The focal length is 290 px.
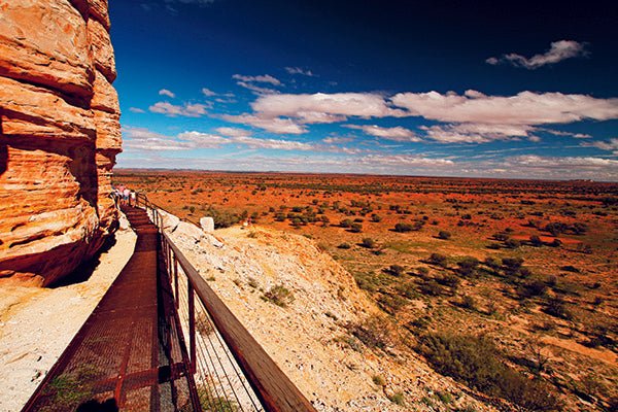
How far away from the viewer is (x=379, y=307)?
45.7ft

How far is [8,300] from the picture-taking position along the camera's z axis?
4.86 metres

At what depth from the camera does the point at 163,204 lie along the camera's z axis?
39469mm

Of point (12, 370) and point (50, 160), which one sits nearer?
point (12, 370)

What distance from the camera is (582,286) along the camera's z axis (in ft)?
57.8

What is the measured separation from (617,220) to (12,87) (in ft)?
198

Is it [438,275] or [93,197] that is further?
[438,275]

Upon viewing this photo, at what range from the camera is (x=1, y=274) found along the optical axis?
490 cm

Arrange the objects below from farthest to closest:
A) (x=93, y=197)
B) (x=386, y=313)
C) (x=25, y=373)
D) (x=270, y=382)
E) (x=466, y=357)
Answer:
(x=386, y=313) > (x=466, y=357) > (x=93, y=197) > (x=25, y=373) > (x=270, y=382)

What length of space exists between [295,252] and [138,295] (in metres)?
11.7

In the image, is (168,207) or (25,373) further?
(168,207)

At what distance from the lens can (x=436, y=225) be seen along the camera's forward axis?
1396 inches

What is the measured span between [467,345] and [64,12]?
48.6 feet

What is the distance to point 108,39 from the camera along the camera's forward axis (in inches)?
375

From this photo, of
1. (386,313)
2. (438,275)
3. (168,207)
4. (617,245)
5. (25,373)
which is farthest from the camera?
(168,207)

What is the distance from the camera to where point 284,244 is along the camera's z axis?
1720 centimetres

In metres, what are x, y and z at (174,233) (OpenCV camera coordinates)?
(-6.12, 1.24, 13.09)

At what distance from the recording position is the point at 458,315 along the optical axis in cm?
1317

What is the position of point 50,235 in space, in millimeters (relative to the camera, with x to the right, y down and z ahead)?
(-4977, 566, 5543)

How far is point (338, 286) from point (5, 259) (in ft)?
40.7

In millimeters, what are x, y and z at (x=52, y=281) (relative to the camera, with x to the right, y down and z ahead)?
(-5317, 1566, 5945)

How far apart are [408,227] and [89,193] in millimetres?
29859

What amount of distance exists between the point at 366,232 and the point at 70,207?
88.4 ft
